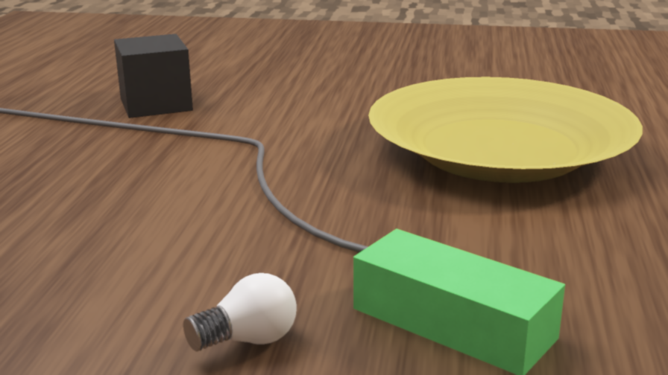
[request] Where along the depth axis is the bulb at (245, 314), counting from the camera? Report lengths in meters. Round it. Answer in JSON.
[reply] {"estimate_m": 0.32}
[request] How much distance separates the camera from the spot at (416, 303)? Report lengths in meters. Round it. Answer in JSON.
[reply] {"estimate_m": 0.34}
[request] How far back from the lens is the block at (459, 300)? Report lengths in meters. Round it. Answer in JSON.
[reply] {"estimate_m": 0.33}
